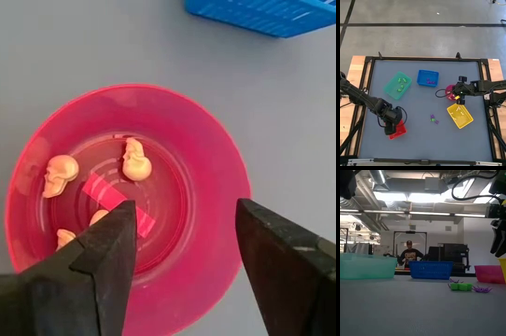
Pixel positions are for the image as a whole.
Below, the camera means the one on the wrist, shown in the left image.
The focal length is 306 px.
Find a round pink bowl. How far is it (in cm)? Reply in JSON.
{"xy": [214, 177], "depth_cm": 17.6}
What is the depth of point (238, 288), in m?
0.20
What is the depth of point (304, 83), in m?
0.24
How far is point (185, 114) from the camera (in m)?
0.16
